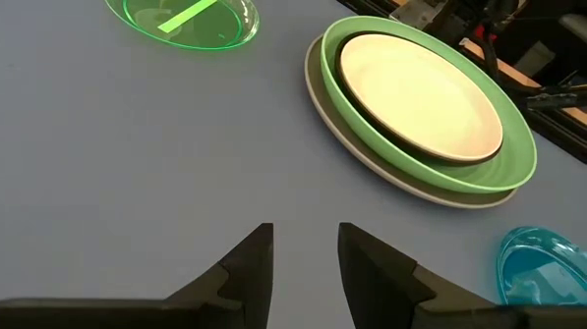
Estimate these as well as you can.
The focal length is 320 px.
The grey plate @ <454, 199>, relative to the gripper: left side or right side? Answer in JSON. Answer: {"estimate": "right"}
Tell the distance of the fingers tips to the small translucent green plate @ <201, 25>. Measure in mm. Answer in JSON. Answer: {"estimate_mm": 306}
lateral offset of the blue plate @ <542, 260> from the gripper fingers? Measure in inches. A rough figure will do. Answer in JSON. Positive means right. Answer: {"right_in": 9}
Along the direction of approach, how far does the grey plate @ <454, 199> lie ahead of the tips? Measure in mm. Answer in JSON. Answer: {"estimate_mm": 160}
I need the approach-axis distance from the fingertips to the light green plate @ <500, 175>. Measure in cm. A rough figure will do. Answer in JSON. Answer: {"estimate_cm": 19}
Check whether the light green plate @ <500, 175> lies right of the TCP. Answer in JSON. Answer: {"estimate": true}
